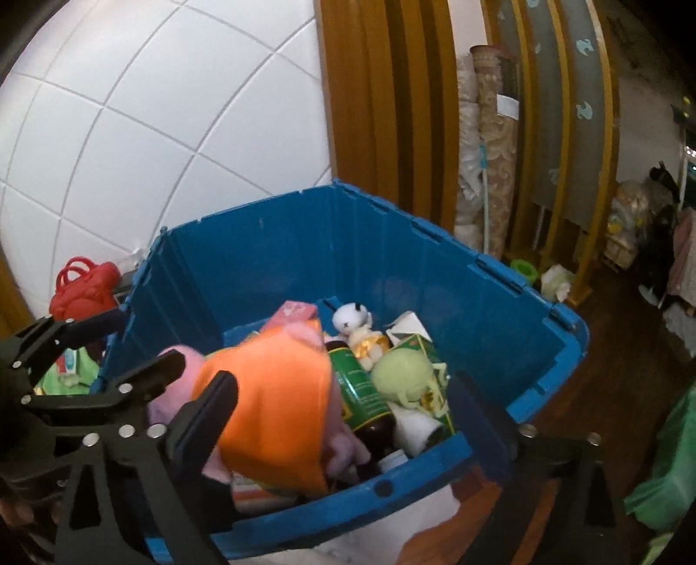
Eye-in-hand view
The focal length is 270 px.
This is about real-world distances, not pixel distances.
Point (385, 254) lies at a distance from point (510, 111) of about 0.957 meters.
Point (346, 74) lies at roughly 0.596 meters from the camera.
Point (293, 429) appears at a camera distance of 0.139 meters.
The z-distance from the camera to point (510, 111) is 0.727 meters.
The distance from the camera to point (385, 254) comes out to 0.416 meters.
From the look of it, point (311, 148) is 0.795 meters from the camera.
